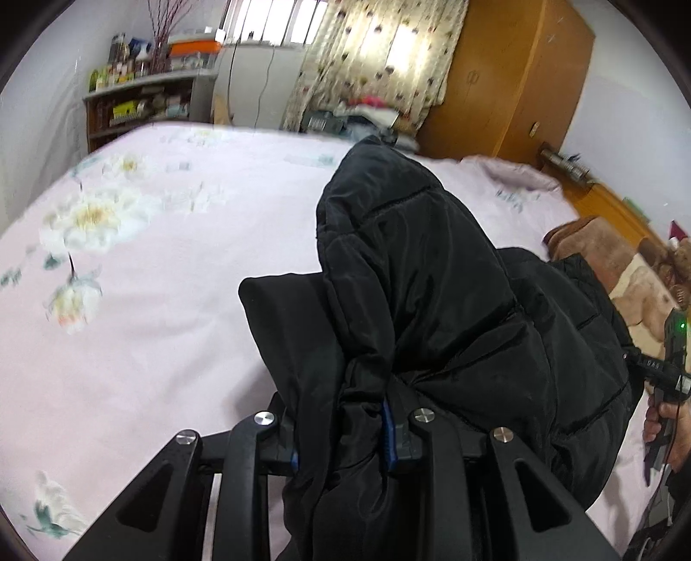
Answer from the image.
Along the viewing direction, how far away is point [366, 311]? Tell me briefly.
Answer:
The estimated depth of point [366, 311] from the camera is 90 millimeters.
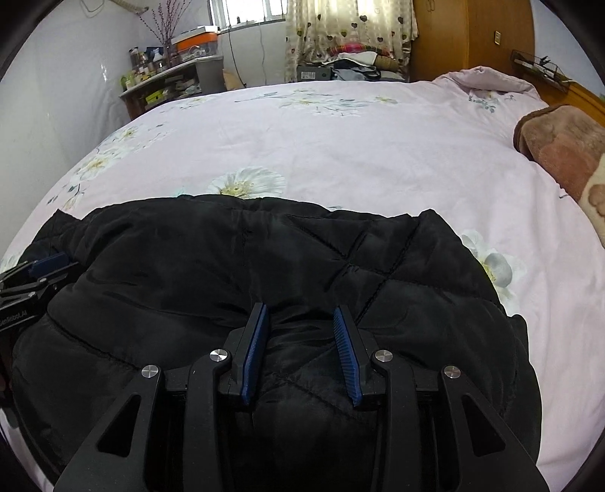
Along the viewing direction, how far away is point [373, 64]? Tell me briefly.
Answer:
The estimated depth of point [373, 64] from the camera is 1045 millimeters.
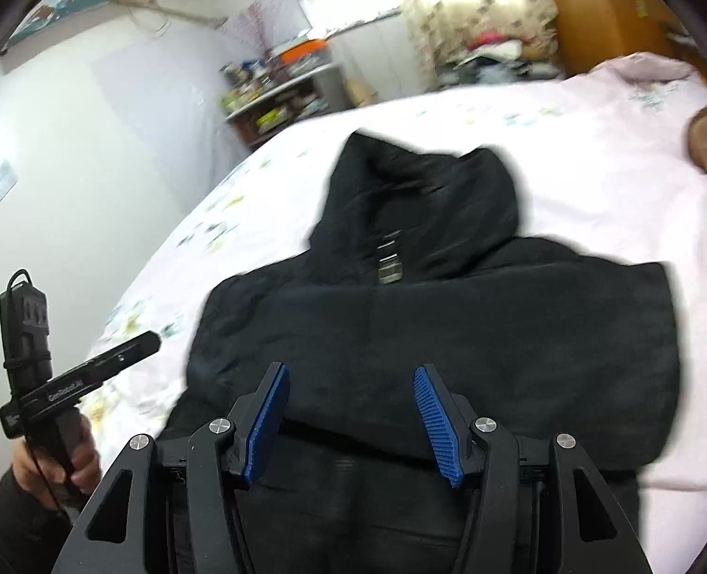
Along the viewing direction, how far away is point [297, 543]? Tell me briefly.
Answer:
The estimated depth of point [297, 543] from the camera is 137 millimeters.
